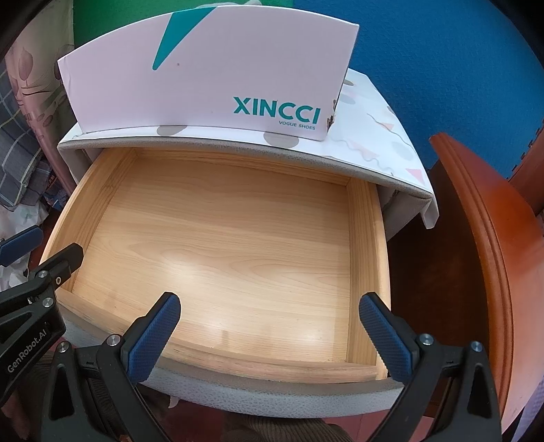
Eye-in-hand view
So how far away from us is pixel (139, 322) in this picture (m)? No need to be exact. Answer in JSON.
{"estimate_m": 0.07}
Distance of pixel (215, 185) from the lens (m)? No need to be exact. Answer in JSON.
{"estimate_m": 0.30}
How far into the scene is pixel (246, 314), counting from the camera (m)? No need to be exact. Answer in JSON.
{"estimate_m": 0.21}
